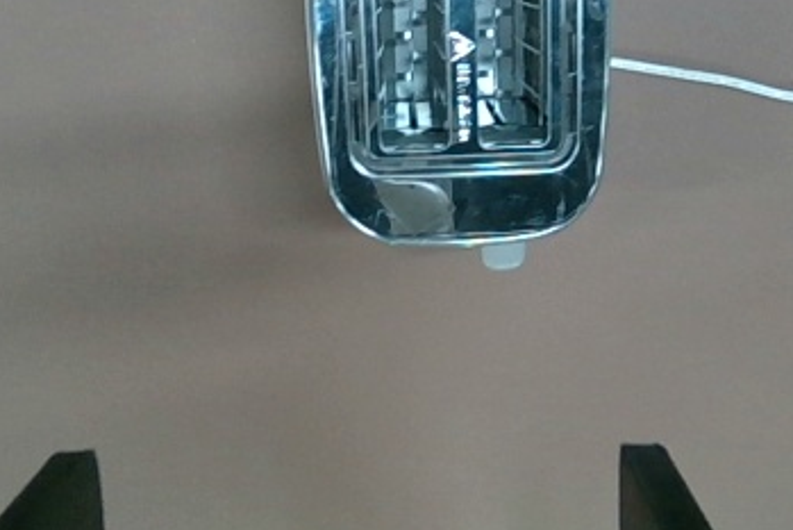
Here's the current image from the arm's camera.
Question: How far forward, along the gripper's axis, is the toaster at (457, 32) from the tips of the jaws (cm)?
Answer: 29.9

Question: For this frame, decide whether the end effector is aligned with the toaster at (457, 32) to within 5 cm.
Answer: No

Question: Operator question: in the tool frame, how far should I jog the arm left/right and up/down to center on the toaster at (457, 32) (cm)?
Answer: right by 3.4, then up by 8.2

